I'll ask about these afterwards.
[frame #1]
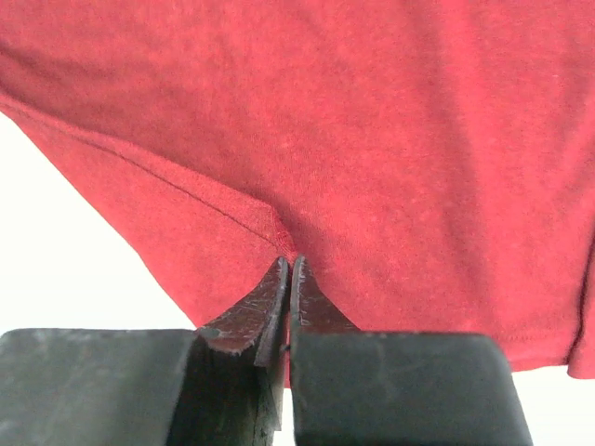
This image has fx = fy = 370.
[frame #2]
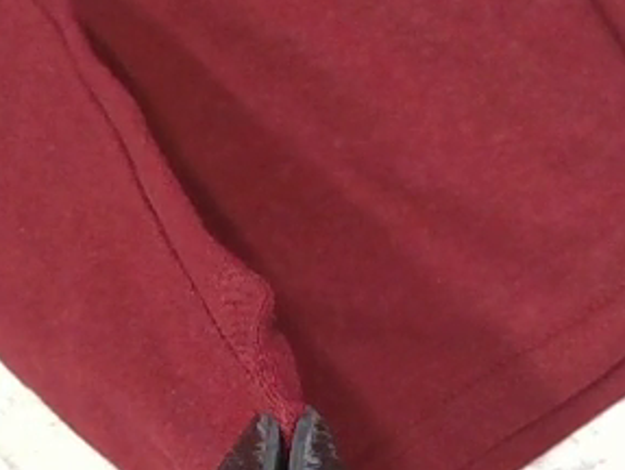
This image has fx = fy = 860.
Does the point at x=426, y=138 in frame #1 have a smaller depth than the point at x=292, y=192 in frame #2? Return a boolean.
True
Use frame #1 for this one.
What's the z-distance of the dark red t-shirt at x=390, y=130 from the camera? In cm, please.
17.2 cm.
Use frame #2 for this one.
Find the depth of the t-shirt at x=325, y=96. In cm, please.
25.1 cm.
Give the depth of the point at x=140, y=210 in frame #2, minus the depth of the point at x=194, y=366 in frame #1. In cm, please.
17.8 cm.
